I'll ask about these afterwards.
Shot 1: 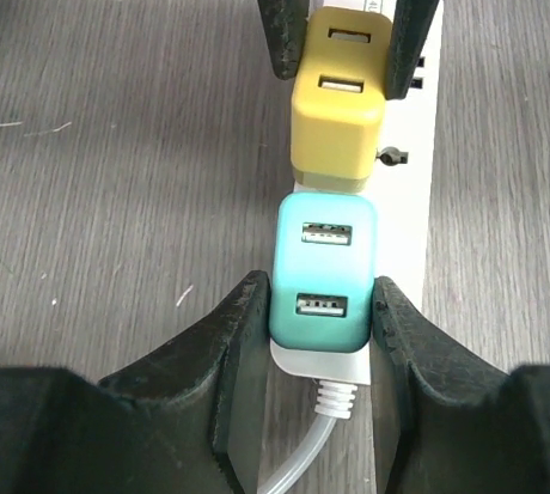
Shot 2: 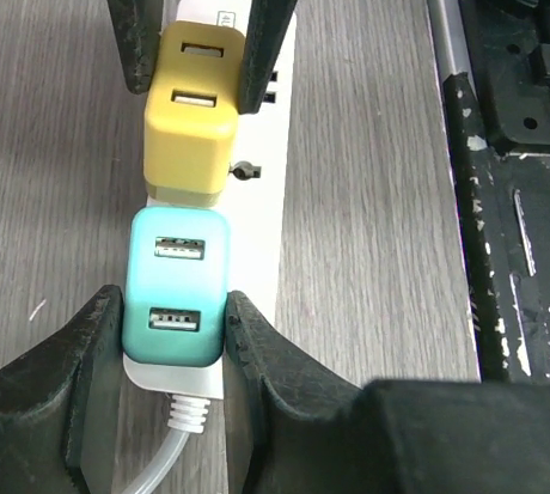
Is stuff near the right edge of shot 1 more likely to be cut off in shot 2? No.
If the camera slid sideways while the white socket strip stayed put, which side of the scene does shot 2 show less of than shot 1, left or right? Left.
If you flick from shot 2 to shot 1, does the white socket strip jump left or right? Right.
